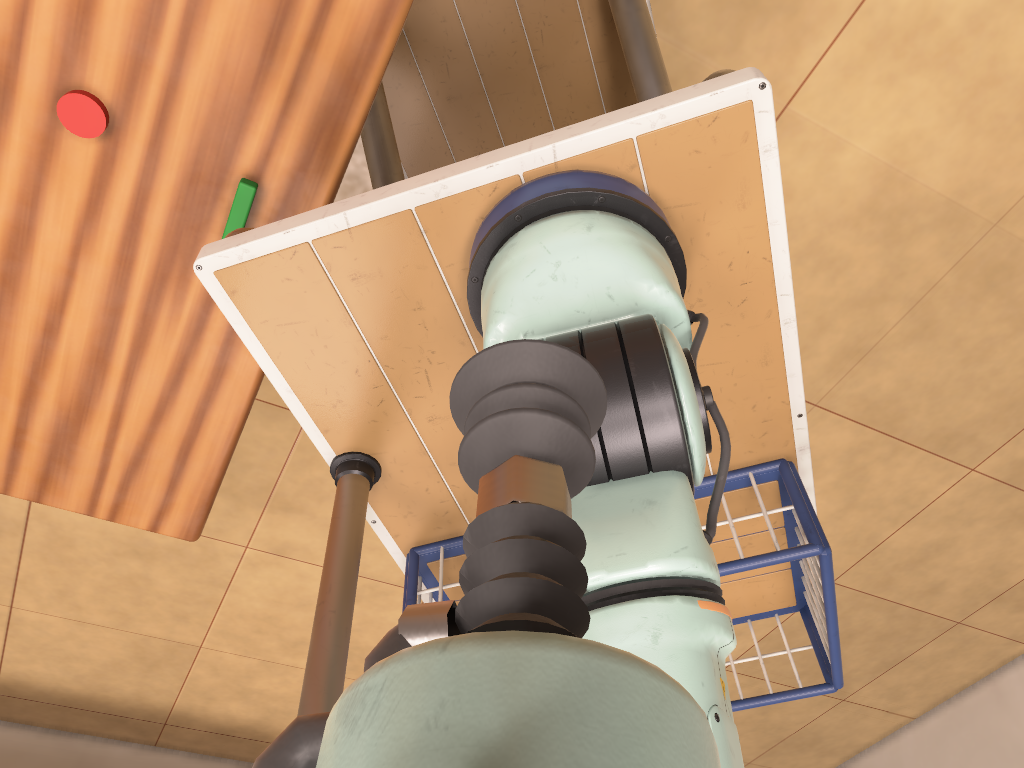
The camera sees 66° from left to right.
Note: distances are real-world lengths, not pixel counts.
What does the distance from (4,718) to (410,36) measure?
9.999 feet

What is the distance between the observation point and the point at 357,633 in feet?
8.897

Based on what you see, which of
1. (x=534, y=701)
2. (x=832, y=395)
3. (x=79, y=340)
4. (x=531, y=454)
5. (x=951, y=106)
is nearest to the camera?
(x=534, y=701)

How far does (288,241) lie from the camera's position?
62.8cm

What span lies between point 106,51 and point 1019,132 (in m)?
1.693

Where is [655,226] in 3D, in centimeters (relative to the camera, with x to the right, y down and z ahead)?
(10.7, -11.7, 58.5)

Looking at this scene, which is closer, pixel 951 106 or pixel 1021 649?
pixel 951 106

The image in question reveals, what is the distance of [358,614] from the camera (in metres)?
2.639

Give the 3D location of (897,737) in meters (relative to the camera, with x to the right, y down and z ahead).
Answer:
(1.634, 1.499, 3.337)

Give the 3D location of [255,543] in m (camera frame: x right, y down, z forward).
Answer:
(-0.775, 0.482, 2.377)

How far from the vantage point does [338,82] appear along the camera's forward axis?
75.0 centimetres

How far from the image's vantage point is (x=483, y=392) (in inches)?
4.67

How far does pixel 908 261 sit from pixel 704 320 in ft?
4.962

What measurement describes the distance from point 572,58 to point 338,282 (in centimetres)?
88.1

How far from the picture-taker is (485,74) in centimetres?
136.4

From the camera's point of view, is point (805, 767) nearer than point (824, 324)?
No

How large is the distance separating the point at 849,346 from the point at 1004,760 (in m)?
2.016

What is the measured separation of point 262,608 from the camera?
2.595 m

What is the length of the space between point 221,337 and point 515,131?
0.729m

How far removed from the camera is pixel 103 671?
280.2 centimetres

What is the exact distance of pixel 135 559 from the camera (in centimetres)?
240.3

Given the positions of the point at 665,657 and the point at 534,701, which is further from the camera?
the point at 665,657

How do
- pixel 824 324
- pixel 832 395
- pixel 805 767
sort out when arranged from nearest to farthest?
pixel 824 324 < pixel 832 395 < pixel 805 767
